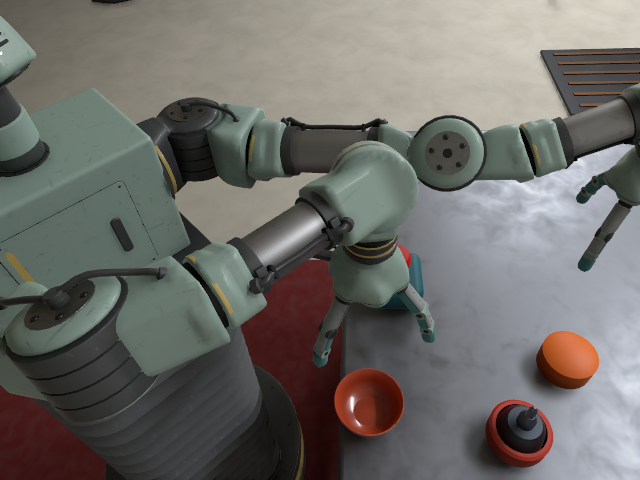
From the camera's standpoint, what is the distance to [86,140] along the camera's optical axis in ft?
2.016

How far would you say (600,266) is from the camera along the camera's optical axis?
3.288ft

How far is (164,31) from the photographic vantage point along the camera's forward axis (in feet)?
12.032

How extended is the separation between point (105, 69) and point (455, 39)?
2.384m

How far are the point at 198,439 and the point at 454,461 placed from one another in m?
0.465

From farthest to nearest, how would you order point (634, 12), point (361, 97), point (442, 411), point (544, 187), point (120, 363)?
point (634, 12) > point (361, 97) > point (544, 187) > point (442, 411) > point (120, 363)

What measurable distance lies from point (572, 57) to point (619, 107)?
9.726 ft

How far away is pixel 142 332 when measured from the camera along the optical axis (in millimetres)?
361

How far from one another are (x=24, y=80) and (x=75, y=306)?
362.7cm

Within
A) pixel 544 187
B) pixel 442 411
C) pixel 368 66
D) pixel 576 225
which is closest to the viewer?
pixel 442 411

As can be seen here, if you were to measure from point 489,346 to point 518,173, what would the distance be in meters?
0.413

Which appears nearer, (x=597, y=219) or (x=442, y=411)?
(x=442, y=411)

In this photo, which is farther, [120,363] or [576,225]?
[576,225]

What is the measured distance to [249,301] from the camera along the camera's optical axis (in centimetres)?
39.0

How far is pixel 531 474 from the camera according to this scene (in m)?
0.752

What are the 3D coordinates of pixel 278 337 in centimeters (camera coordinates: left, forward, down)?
(15.9, 189.0, 37.3)

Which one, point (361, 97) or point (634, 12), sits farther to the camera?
point (634, 12)

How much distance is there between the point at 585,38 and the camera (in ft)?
10.748

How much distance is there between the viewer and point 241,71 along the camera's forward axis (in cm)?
322.9

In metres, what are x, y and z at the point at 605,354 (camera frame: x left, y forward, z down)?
(-0.506, 0.875, 0.203)

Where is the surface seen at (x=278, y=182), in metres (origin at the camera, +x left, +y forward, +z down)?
(0.210, 2.493, -0.291)

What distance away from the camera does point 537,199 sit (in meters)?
1.136

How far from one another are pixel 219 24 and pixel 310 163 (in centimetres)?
346.1
